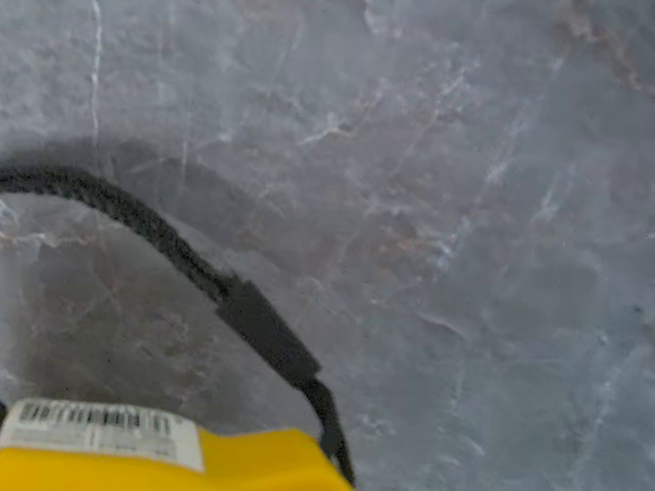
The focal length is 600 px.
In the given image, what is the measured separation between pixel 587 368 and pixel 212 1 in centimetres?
9.8

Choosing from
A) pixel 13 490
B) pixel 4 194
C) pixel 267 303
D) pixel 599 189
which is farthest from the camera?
pixel 599 189

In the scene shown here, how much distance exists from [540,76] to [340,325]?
0.165ft

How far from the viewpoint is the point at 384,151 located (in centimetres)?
11.3

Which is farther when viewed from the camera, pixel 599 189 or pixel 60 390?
pixel 599 189

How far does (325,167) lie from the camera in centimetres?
10.9

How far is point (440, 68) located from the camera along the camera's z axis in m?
0.114

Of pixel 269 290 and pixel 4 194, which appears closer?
pixel 4 194

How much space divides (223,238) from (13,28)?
0.046 m

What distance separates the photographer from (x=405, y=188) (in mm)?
116

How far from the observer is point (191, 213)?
0.331ft

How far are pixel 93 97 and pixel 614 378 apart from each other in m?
0.113

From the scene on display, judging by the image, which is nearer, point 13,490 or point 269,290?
point 13,490

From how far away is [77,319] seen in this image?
0.313 ft

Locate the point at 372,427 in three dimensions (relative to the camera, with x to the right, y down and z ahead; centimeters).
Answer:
(0.7, 3.3, 12.4)

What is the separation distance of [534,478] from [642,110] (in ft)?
0.221

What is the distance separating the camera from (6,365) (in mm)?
92

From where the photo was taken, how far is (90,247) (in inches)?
3.72

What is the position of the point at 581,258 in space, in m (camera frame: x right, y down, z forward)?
(0.043, 0.003, 0.134)

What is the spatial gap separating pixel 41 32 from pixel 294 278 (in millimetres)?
57

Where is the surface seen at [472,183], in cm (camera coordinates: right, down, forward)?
(2.3, -1.0, 12.2)

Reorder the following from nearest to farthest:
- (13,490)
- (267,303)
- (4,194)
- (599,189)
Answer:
(13,490) → (4,194) → (267,303) → (599,189)

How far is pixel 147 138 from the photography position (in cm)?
9.5
